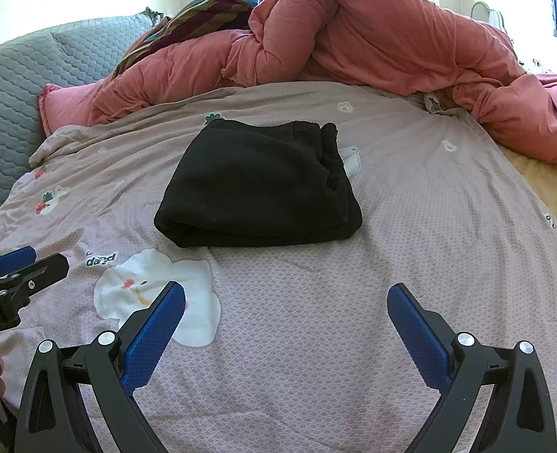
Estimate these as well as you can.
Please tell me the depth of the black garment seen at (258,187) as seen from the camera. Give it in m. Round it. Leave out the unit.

0.24

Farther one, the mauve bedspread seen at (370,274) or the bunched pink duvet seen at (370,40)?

bunched pink duvet

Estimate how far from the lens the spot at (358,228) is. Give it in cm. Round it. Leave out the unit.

23

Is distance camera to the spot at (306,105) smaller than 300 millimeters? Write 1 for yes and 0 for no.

0

